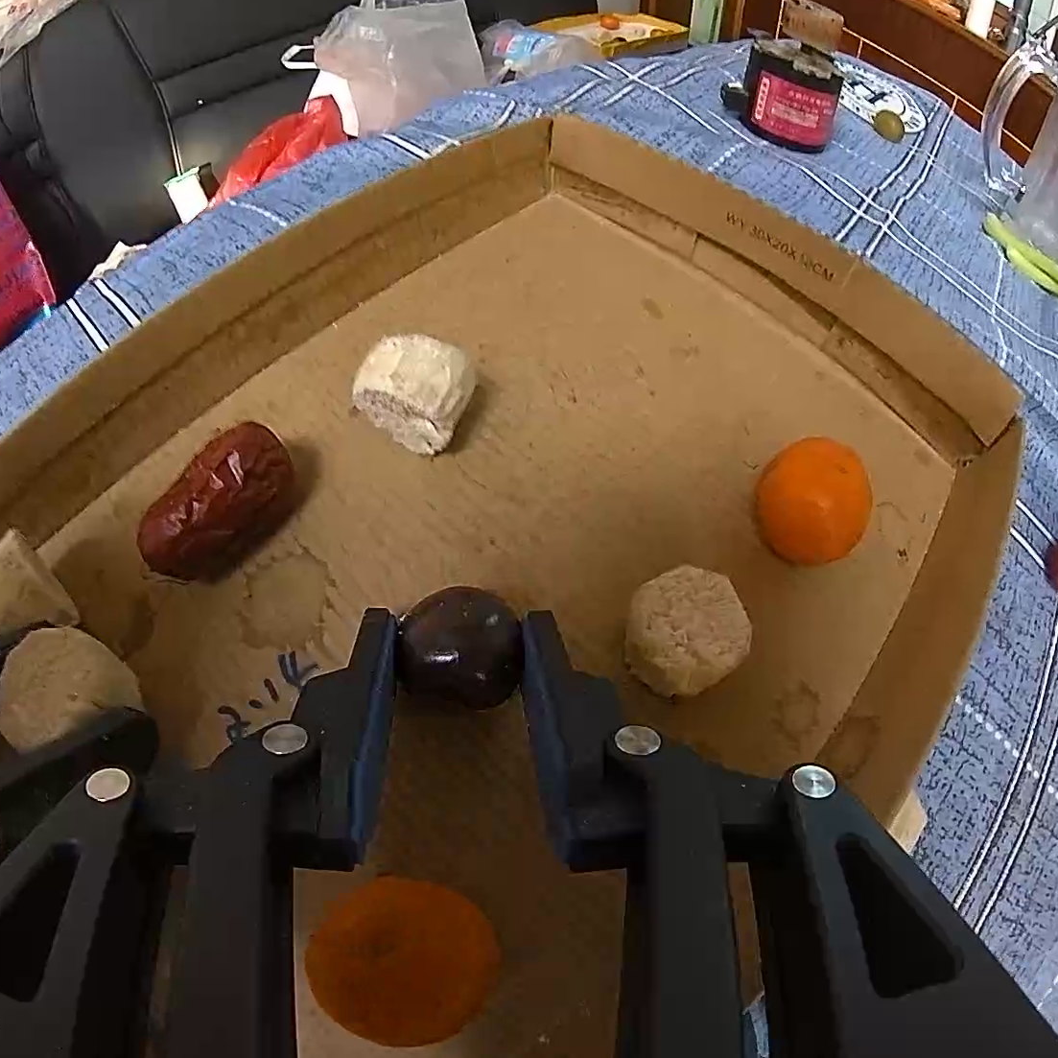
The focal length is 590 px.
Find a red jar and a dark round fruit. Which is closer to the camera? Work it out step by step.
Red jar: at (791, 98), depth ≈ 23.4 cm
Dark round fruit: at (461, 656), depth ≈ 11.1 cm
Depths: 11.1 < 23.4
Closer to the camera: dark round fruit
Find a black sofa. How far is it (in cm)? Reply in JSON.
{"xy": [271, 31], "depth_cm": 71.8}
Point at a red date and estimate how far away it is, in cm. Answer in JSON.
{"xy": [215, 502], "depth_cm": 12.9}
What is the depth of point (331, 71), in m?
0.58
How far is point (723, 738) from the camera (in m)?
0.12
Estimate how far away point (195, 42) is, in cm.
67.4
